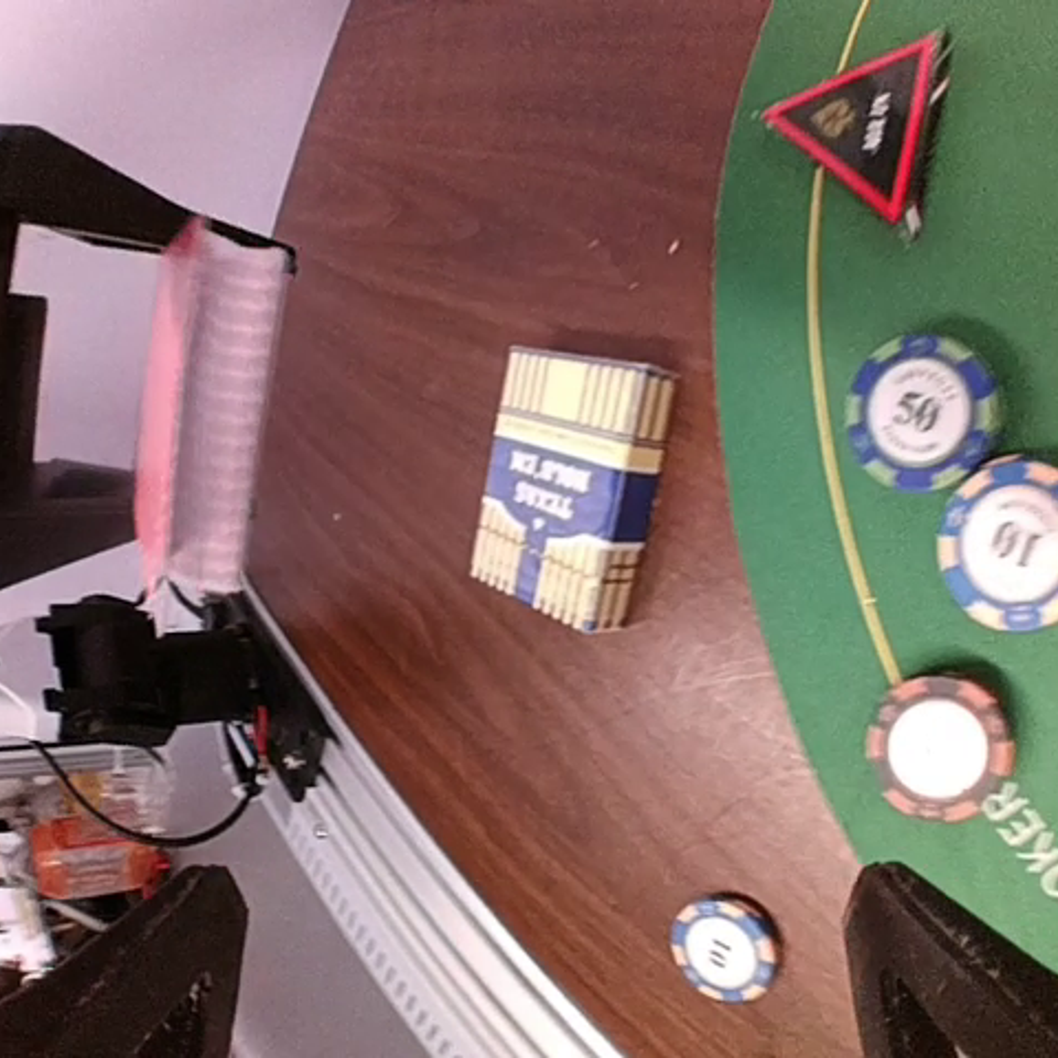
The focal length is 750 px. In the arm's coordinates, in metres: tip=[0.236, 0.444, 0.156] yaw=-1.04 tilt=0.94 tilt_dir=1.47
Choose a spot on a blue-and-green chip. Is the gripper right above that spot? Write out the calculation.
Blue-and-green chip: pixel (924, 406)
Spot straight below the gripper: (898, 748)
Gap right in the picture ≈ 0.014 m
Gap up in the picture ≈ 0.087 m
Picture right, in the arm's axes = (cos(yaw), sin(yaw)) = (cos(-1.04), sin(-1.04)) = (0.506, -0.862)
Picture up, in the arm's axes = (-sin(yaw), cos(yaw)) = (0.862, 0.506)
Move = gap right × picture right + gap up × picture up = 0.014 × (0.506, -0.862) + 0.087 × (0.862, 0.506) = (0.082, 0.032) m
Target = tip + move = (0.236, 0.444) + (0.082, 0.032) = (0.318, 0.476) m
Length of the move = √(0.082² + 0.032²) = 0.088 m
Lined up (within 0.02 m)? 0.088 ≥ 0.02, so no
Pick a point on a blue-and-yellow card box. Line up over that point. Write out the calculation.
Blue-and-yellow card box: pixel (578, 488)
Spot straight below the gripper: (898, 748)
Gap right in the picture ≈ -0.105 m
Gap up in the picture ≈ 0.079 m
Picture right, in the arm's axes = (cos(yaw), sin(yaw)) = (cos(-1.04), sin(-1.04)) = (0.506, -0.862)
Picture up, in the arm's axes = (-sin(yaw), cos(yaw)) = (0.862, 0.506)
Move = gap right × picture right + gap up × picture up = -0.105 × (0.506, -0.862) + 0.079 × (0.862, 0.506) = (0.015, 0.130) m
Target = tip + move = (0.236, 0.444) + (0.015, 0.130) = (0.251, 0.574) m
Length of the move = √(0.015² + 0.130²) = 0.131 m
Lined up before the move (within 0.02 m)? 0.131 ≥ 0.02, so no
